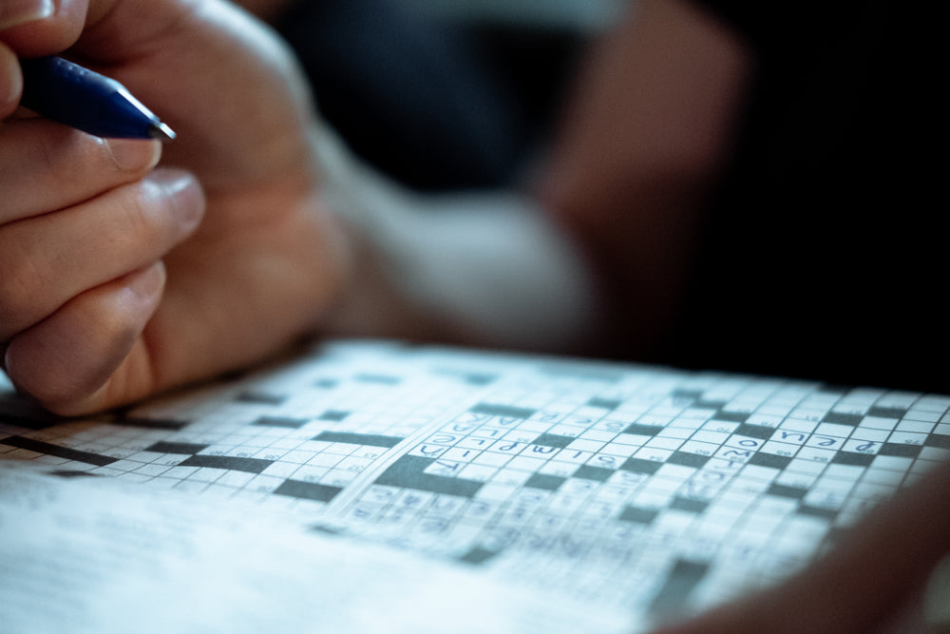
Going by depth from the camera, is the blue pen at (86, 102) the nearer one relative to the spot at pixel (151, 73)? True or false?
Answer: true
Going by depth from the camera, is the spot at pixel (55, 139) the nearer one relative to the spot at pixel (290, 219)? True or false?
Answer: true
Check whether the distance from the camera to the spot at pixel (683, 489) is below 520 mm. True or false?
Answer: true
